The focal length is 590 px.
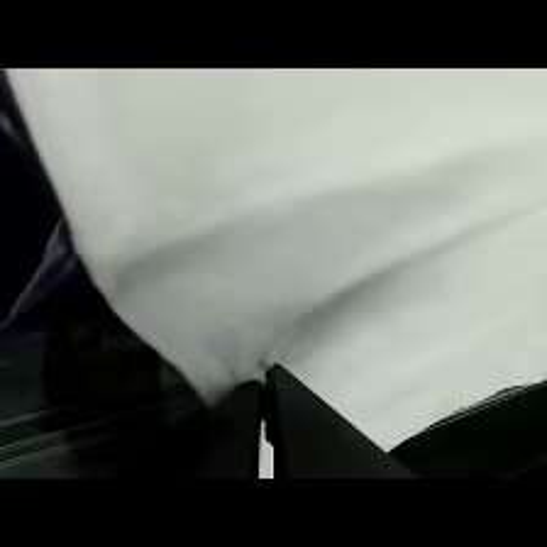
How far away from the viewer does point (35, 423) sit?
0.621ft

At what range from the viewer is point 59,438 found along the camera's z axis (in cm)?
19.6

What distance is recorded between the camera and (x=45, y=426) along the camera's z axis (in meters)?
0.192

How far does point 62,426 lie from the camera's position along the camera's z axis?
7.67 inches
